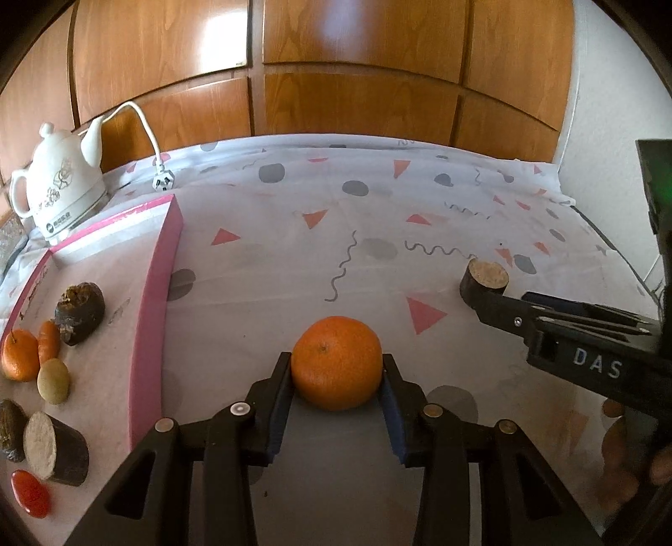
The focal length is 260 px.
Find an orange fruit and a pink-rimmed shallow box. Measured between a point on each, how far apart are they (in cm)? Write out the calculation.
Orange fruit: pixel (337, 357), depth ≈ 9.8 cm
Pink-rimmed shallow box: pixel (124, 253), depth ≈ 17.7 cm
Gap in the image plane ≈ 20.2 cm
Depth gap = 17.7 − 9.8 = 7.9 cm
Total distance = √(gap in the image plane² + depth gap²) = √(20.2² + 7.9²) = 21.7 cm
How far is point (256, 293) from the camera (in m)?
0.16
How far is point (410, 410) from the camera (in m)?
0.08
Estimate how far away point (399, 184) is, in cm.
29.7
